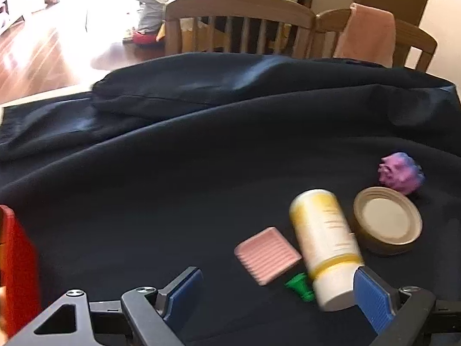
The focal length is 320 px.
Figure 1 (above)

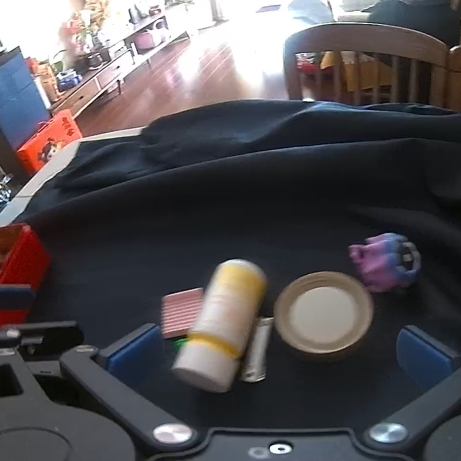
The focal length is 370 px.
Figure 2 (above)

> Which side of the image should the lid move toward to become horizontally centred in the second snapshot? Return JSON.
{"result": "left"}
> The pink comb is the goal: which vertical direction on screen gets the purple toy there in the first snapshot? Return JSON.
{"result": "down"}
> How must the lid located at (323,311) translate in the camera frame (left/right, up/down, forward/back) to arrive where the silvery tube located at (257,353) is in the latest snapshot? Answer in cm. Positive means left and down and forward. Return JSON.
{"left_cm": 5.3, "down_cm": 3.4, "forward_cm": -0.4}
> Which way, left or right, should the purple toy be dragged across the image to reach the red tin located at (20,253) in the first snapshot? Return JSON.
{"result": "left"}
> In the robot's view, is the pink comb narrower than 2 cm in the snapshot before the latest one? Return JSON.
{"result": false}
